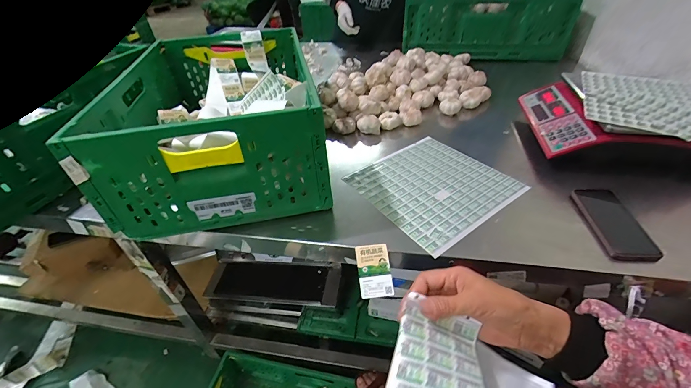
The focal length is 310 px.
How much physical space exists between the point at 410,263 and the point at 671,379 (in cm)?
32.3

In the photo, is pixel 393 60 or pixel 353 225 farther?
pixel 393 60

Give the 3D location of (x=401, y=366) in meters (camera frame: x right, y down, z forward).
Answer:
(0.052, 0.161, 0.289)

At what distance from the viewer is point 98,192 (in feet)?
1.62

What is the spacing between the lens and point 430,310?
315 mm

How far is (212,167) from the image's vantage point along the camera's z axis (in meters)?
0.52

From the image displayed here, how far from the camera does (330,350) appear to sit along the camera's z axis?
3.365ft

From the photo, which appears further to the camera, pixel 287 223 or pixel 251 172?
pixel 287 223

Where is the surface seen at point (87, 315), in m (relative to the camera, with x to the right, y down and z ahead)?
(-0.946, 0.448, 1.136)

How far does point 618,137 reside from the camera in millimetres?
594

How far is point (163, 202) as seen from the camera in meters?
0.53

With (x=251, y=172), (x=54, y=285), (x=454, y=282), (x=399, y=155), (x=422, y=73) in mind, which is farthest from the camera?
(x=54, y=285)

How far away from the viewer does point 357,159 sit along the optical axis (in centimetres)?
76.9

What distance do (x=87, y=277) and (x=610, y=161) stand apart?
1.75 meters

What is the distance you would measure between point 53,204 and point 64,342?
89.5 centimetres

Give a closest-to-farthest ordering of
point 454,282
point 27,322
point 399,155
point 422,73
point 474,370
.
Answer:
point 474,370, point 454,282, point 399,155, point 422,73, point 27,322

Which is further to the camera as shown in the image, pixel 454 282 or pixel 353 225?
pixel 353 225

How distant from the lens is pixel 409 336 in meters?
0.31

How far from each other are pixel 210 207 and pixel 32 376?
3.889ft

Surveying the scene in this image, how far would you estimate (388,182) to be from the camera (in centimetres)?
67.8

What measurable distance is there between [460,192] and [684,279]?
0.35 metres

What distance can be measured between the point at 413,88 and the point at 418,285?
803 millimetres

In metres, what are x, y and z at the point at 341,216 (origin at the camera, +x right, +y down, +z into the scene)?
(-0.008, 0.046, 0.627)
